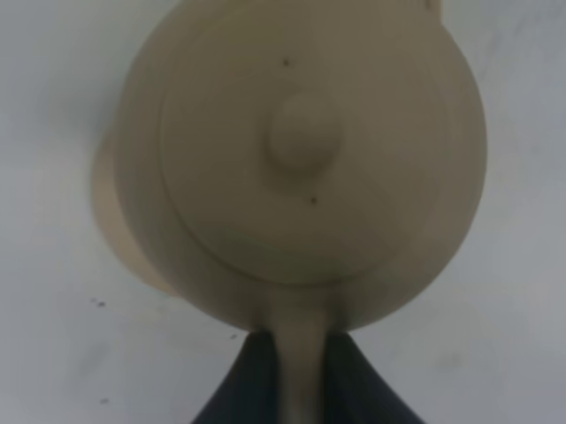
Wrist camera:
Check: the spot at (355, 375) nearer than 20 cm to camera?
Yes.

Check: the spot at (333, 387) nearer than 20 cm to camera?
Yes.

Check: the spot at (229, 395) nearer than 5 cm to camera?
No.

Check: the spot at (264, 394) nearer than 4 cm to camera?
No.

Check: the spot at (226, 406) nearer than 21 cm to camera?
Yes.

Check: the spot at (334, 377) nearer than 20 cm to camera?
Yes.

